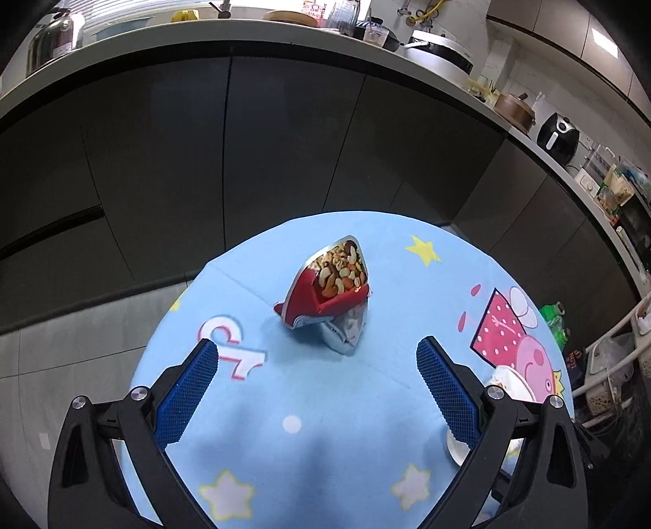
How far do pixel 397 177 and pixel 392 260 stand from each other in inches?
28.74

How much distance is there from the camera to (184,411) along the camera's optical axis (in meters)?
0.074

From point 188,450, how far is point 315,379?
110mm

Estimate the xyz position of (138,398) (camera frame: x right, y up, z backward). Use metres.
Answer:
(-0.060, -0.041, -0.059)

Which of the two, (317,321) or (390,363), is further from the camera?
(390,363)

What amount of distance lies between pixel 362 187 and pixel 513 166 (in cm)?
94.4

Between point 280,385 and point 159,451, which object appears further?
point 280,385

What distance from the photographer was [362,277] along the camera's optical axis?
18.6 cm

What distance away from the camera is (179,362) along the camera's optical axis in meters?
0.156

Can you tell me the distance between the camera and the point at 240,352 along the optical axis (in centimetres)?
17.4

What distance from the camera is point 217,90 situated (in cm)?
38.4

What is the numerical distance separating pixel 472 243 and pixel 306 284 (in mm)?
1552

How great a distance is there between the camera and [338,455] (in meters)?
0.142

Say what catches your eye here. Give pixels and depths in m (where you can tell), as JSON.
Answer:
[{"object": "counter", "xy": [243, 28]}, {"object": "small round table", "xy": [448, 265], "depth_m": 0.295}, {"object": "white wire rack", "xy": [610, 366]}]

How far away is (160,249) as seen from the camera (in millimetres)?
640

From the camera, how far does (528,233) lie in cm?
98.6

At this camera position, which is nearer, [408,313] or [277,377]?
[277,377]

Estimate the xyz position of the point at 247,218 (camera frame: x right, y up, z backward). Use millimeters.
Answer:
(-217, 167, -723)
